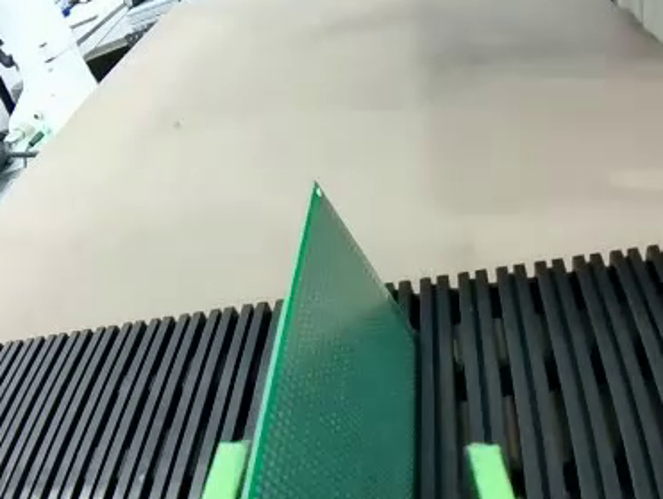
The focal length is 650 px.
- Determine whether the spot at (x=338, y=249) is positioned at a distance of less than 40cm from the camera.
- yes
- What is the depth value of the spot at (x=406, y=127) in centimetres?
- around 42.2cm
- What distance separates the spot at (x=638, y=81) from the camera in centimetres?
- around 39.3cm
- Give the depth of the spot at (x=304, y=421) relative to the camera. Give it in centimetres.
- around 14.4cm
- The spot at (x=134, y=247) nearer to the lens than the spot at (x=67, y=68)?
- yes
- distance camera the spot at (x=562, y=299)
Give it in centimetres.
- around 23.2cm
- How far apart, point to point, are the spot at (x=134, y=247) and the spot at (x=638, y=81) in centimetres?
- around 35.4cm
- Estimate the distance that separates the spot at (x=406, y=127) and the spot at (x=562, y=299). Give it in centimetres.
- around 21.8cm
